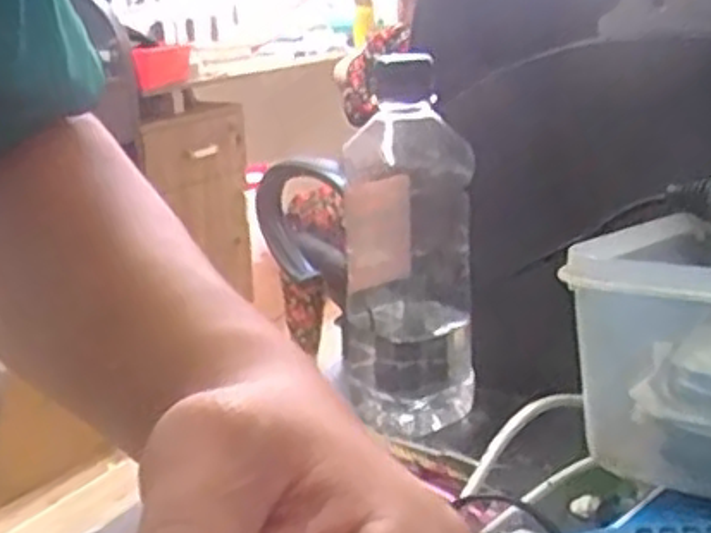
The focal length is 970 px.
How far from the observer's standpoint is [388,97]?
1.599 feet

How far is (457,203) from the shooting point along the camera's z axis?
0.505m

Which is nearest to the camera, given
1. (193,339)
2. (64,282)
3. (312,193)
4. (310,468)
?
(310,468)

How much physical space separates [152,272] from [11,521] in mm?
1767

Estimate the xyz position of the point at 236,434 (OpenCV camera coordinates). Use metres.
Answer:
(-0.025, 0.036, 0.205)

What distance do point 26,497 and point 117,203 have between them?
1741mm

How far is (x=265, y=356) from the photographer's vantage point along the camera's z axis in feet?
0.937

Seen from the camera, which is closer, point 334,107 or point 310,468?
point 310,468

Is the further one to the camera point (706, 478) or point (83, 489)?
point (83, 489)

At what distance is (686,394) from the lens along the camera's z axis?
350 mm

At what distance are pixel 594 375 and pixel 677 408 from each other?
31 millimetres

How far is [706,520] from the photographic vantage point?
31.7cm

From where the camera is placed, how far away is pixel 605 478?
18.09 inches

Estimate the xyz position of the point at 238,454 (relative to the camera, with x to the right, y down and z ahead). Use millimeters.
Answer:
(-24, 39, 202)

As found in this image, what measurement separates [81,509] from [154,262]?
172.7 cm

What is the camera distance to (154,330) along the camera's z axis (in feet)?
1.074

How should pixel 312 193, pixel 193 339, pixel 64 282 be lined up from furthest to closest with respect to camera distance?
pixel 312 193 → pixel 64 282 → pixel 193 339

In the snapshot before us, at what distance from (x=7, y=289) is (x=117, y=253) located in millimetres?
55

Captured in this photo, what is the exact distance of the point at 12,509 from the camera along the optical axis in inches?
75.94

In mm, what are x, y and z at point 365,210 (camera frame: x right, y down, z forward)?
(5, -28, 494)

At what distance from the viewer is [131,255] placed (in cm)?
35.4

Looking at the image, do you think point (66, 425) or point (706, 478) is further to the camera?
point (66, 425)

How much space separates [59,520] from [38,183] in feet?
5.518
